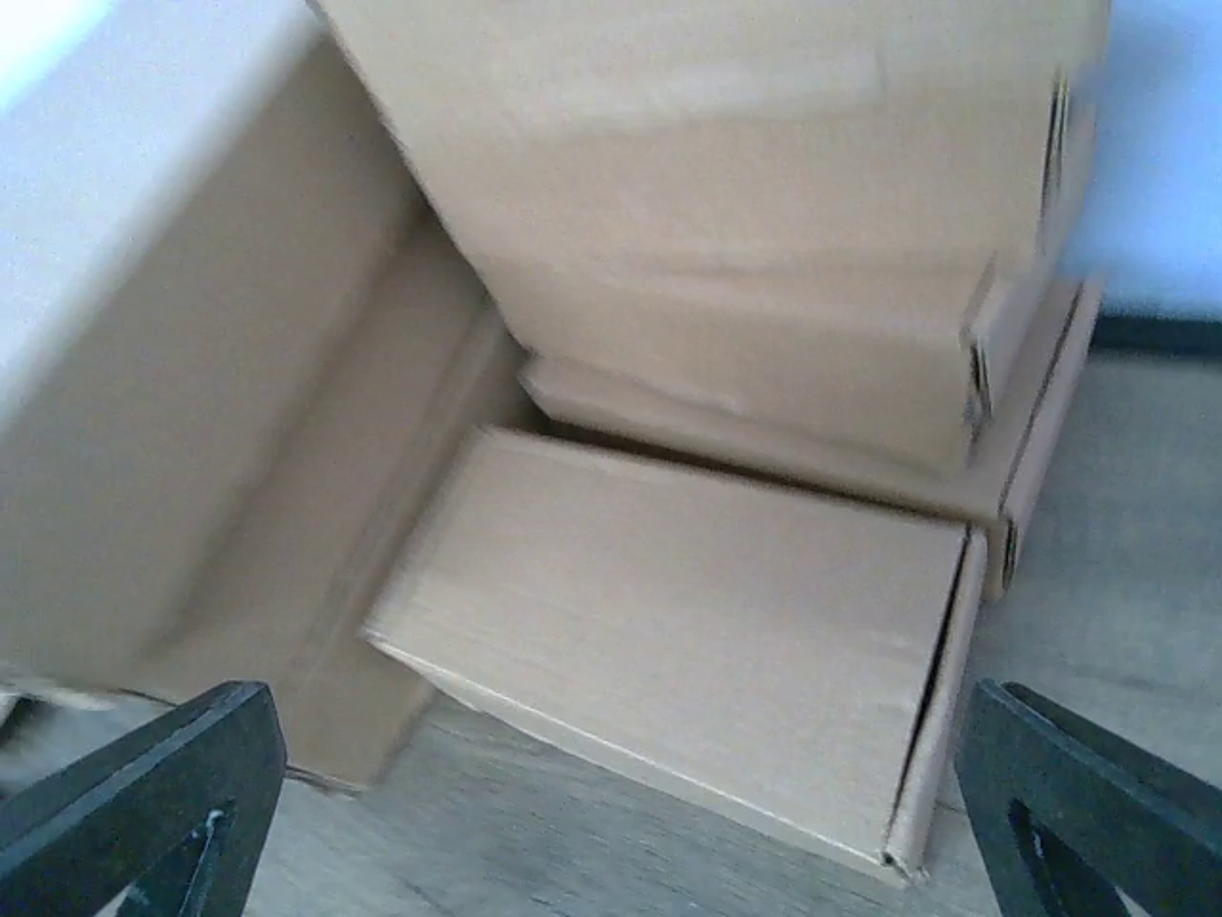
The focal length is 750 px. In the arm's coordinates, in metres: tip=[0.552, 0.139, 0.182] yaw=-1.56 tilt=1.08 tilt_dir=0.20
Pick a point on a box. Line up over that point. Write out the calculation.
Box: at (995, 491)
Spot straight below the gripper: (800, 869)
Gap right in the picture ≈ 0.074 m
Gap up in the picture ≈ 0.086 m
Picture right, in the arm's axes = (cos(yaw), sin(yaw)) = (cos(-1.56), sin(-1.56)) = (0.011, -1.000)
Picture up, in the arm's axes = (-sin(yaw), cos(yaw)) = (1.000, 0.011)
Move = gap right × picture right + gap up × picture up = 0.074 × (0.011, -1.000) + 0.086 × (1.000, 0.011) = (0.087, -0.073) m
Target = tip + move = (0.552, 0.139) + (0.087, -0.073) = (0.639, 0.066) m
Length of the move = √(0.087² + (-0.073)²) = 0.114 m
Lined up to begin with (within 0.02 m)? 0.114 ≥ 0.02, so no
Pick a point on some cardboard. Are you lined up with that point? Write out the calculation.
Cardboard: at (745, 644)
Spot straight below the gripper: (800, 869)
Gap right in the picture ≈ -0.001 m
Gap up in the picture ≈ 0.052 m
Picture right, in the arm's axes = (cos(yaw), sin(yaw)) = (cos(-1.56), sin(-1.56)) = (0.011, -1.000)
Picture up, in the arm's axes = (-sin(yaw), cos(yaw)) = (1.000, 0.011)
Move = gap right × picture right + gap up × picture up = -0.001 × (0.011, -1.000) + 0.052 × (1.000, 0.011) = (0.052, 0.002) m
Target = tip + move = (0.552, 0.139) + (0.052, 0.002) = (0.604, 0.141) m
Length of the move = √(0.052² + 0.002²) = 0.052 m
Lined up (within 0.02 m)? 0.052 ≥ 0.02, so no
